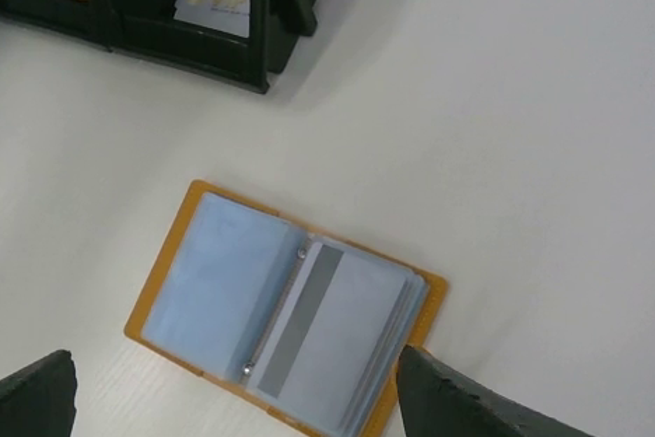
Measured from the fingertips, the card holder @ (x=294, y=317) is 0.147 m away.
